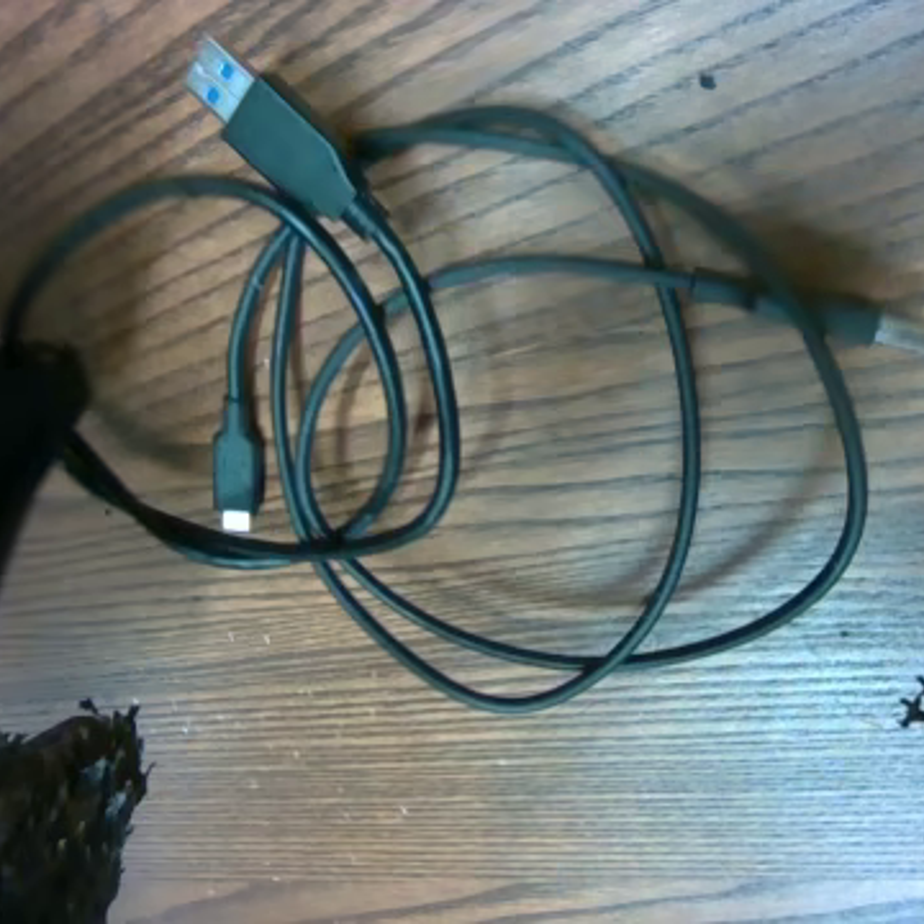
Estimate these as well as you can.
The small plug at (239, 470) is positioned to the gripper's left.
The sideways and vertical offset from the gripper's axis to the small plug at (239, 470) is 8.4 cm to the left and 2.5 cm down.
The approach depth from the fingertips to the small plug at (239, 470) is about 13.0 cm.
